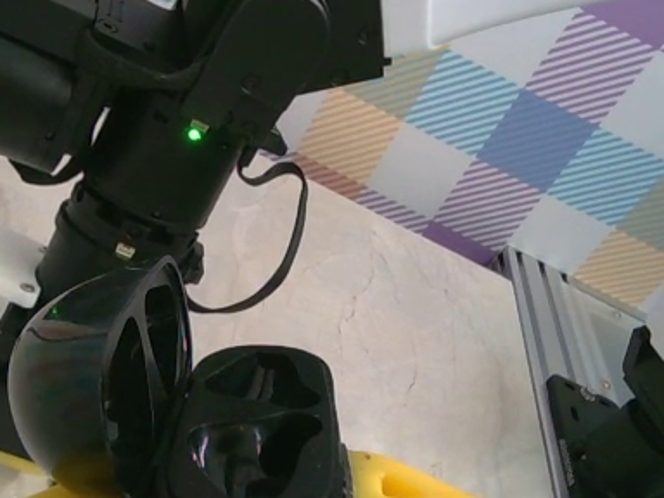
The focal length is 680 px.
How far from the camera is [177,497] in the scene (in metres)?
0.066

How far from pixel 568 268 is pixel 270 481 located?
2.603 ft

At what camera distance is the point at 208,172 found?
0.850ft

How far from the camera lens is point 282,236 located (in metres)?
0.602

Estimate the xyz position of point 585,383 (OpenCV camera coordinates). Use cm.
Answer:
(22.8, 12.2, 65.2)

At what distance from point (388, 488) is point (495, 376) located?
1.758 ft

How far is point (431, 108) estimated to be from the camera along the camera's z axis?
0.738m

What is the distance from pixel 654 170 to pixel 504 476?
41.0cm

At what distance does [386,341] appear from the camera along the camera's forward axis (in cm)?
55.6

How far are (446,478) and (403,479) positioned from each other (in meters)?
0.415

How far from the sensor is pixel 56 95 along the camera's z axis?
229 millimetres

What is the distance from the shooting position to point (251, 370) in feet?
0.315

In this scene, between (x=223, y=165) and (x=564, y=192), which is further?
(x=564, y=192)

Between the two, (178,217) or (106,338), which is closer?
(106,338)

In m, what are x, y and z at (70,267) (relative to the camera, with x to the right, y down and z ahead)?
(-0.105, 0.007, 0.262)

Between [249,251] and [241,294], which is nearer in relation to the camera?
[241,294]

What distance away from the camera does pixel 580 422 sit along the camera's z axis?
1.914 ft
